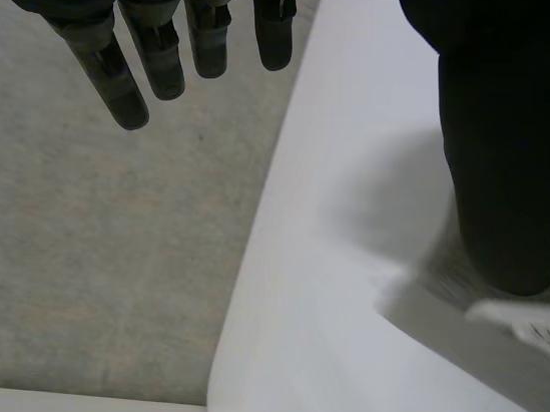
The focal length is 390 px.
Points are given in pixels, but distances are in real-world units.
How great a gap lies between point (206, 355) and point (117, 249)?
19.7 cm

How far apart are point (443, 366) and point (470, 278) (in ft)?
0.158

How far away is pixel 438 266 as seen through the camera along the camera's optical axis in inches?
8.70

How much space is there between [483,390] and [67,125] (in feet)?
1.589

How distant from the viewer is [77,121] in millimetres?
473

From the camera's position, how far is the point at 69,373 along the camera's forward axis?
50.5 centimetres

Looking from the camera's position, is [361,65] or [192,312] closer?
[361,65]

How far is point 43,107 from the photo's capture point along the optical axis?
0.461 metres

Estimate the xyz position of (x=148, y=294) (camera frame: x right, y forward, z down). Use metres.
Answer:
(-0.167, 0.523, 0.118)

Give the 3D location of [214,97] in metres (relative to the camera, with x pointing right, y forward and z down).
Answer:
(-0.077, 0.518, -0.140)

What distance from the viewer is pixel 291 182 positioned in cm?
46.3

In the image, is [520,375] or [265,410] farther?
[265,410]

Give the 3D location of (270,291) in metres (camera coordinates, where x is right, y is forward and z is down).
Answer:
(-0.004, 0.436, 0.095)

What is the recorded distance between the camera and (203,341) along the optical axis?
554mm

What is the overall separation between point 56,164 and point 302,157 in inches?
11.38

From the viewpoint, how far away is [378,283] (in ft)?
0.874

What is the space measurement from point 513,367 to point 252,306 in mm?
339

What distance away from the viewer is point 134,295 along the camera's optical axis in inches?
20.38

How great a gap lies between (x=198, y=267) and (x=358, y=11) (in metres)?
0.367

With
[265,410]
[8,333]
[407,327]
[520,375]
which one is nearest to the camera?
[520,375]

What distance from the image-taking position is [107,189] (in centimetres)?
49.2

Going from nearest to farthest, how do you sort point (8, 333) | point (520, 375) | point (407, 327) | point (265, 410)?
point (520, 375)
point (407, 327)
point (265, 410)
point (8, 333)
